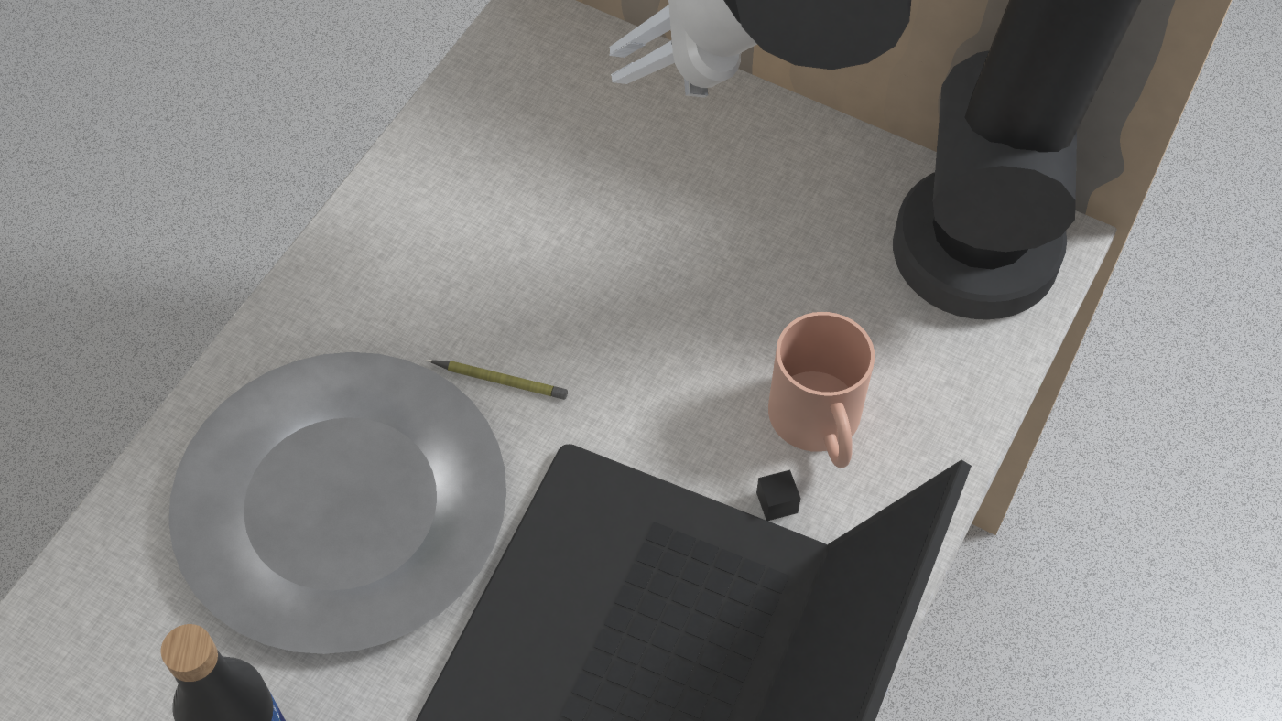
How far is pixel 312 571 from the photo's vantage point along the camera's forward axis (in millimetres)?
1255

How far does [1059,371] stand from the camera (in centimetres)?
163.3

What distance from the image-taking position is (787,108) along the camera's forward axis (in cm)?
149.6

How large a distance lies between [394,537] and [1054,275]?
0.577m

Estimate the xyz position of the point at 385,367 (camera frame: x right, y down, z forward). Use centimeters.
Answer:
(-20.6, 0.6, 133.7)

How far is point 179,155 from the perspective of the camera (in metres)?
2.236

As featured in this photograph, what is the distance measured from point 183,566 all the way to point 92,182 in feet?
3.656

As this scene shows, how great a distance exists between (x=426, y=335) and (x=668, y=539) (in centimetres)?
27.6

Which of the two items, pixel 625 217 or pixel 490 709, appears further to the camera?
pixel 625 217

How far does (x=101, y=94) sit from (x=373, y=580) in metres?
1.289

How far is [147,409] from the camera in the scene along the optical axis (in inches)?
80.00

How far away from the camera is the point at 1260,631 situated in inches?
74.32

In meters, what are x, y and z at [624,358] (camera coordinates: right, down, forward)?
(-0.014, -0.002, 1.359)

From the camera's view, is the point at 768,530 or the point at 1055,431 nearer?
the point at 768,530

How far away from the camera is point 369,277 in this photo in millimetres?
1399

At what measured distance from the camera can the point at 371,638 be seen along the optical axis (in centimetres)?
121.6

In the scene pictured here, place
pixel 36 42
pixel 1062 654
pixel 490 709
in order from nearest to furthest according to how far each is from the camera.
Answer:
1. pixel 490 709
2. pixel 1062 654
3. pixel 36 42
